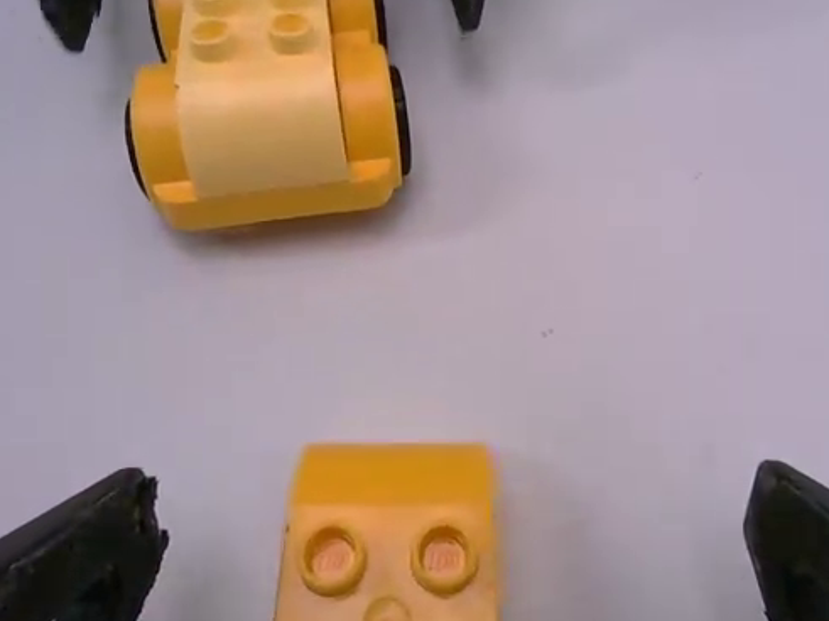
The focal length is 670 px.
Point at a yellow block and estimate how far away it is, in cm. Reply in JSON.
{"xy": [390, 549], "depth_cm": 9.5}
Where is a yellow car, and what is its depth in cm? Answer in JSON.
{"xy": [270, 117], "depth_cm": 13.4}
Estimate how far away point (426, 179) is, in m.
0.171
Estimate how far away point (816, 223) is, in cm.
16.4
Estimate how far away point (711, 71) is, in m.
0.199
